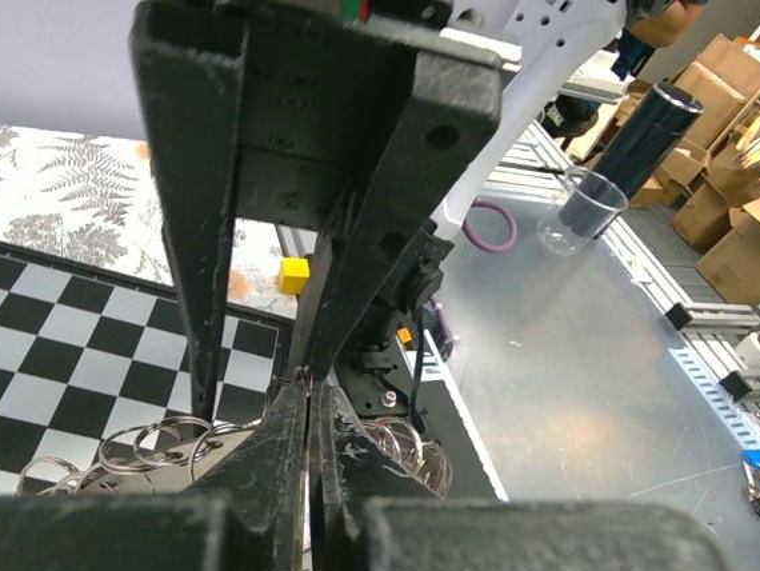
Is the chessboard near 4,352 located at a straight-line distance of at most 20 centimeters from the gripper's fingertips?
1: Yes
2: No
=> 2
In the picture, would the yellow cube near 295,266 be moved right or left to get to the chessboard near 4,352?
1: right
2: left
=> 2
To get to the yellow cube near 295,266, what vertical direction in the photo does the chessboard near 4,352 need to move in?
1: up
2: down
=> 1
